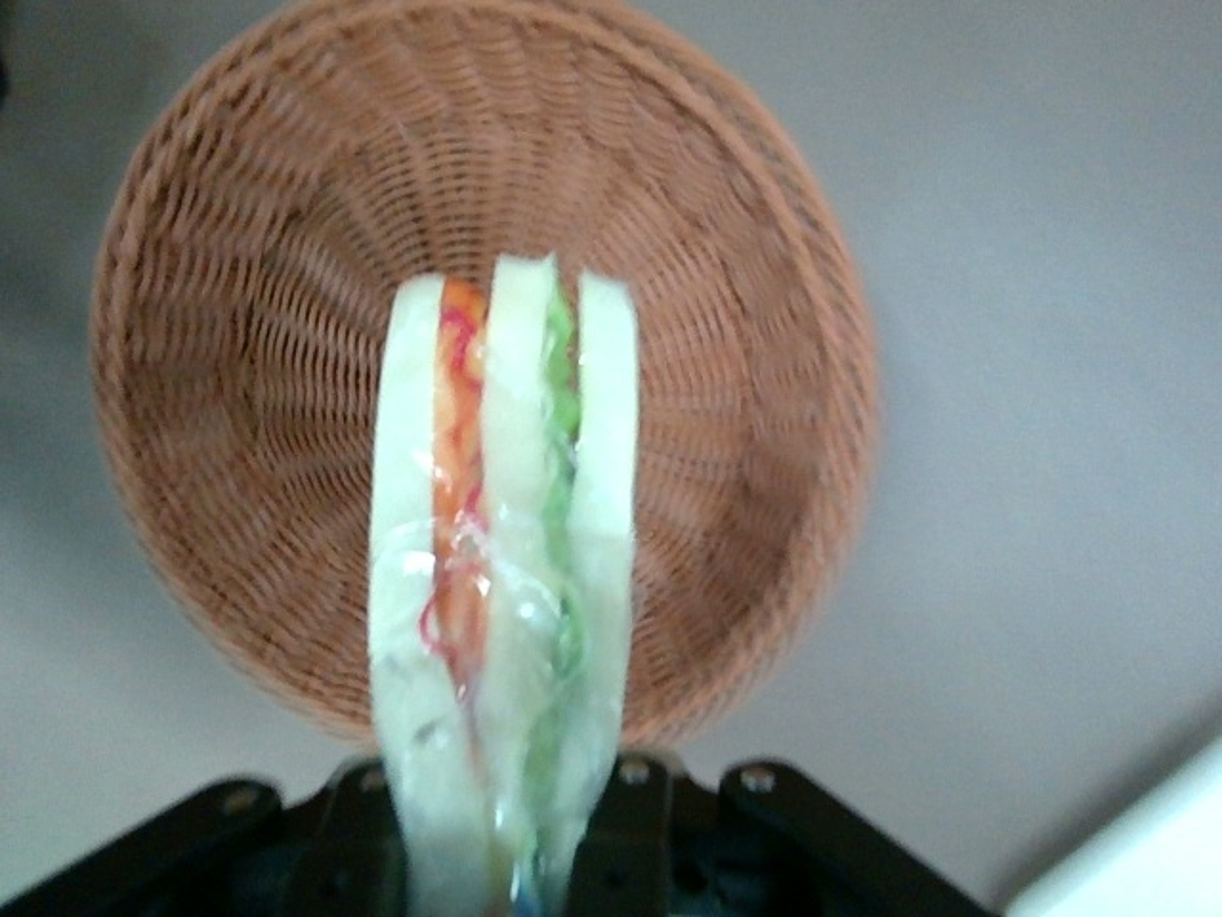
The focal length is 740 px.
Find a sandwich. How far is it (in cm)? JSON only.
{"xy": [499, 593], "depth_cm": 10.2}
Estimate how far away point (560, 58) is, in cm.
25.9
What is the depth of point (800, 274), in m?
0.250
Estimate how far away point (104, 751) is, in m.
0.396
